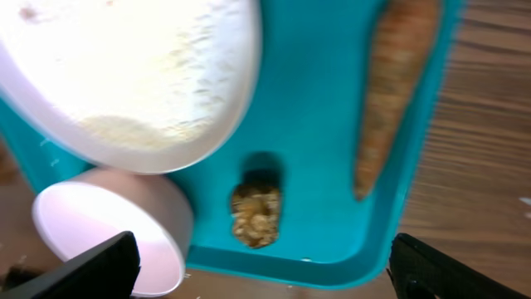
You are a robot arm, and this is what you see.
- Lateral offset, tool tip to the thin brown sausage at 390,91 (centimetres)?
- Right: 6.1 cm
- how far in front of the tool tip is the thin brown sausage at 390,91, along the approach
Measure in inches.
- 2.2 in
